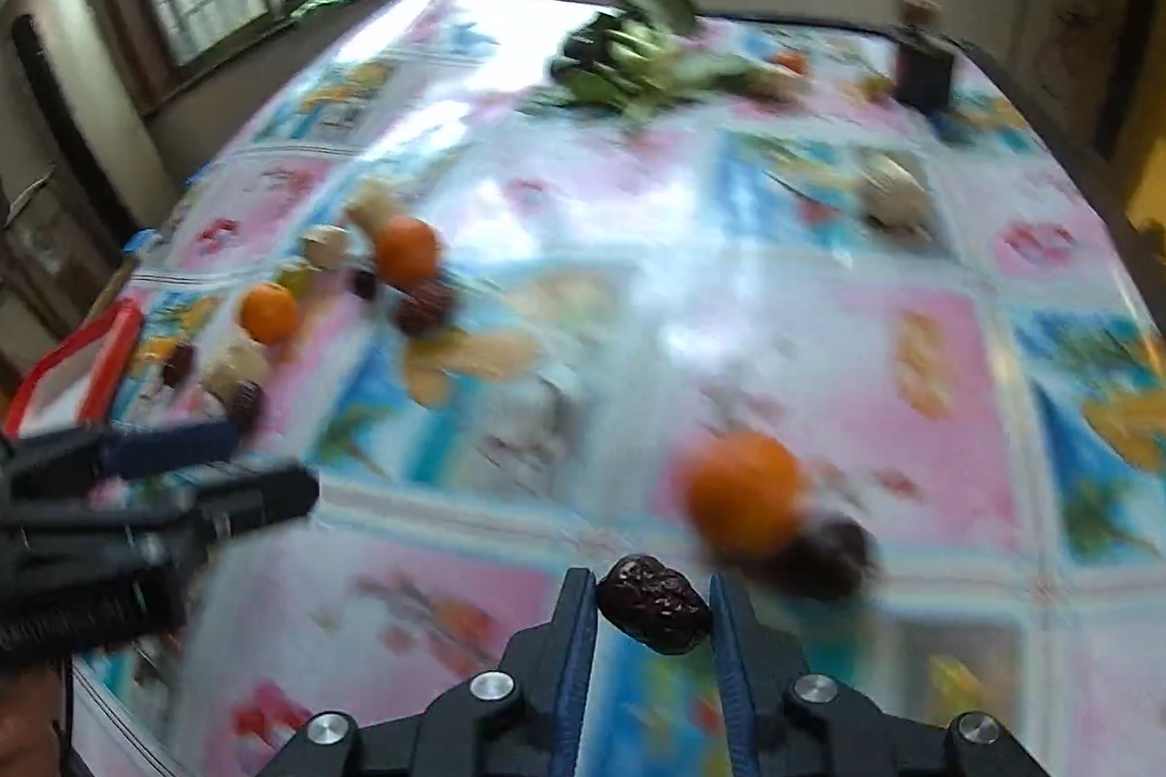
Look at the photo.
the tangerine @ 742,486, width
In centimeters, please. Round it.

approximately 3 cm

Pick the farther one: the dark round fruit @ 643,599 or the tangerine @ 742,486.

the tangerine

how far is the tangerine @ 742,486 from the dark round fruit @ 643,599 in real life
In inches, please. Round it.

approximately 2 in

